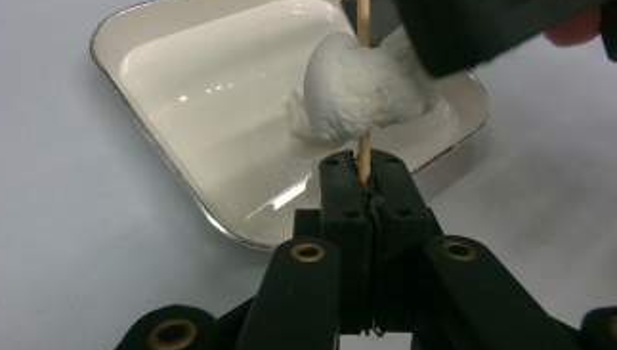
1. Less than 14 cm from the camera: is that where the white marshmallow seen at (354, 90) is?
Yes.
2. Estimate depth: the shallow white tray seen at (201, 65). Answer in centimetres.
Around 20.9 cm.
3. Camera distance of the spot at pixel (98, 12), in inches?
Around 8.8 in.
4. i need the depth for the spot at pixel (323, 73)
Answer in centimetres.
Around 9.1 cm.
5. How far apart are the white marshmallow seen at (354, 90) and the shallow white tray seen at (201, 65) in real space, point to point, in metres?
Around 0.141 m.
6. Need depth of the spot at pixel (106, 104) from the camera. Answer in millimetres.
Around 191 mm.
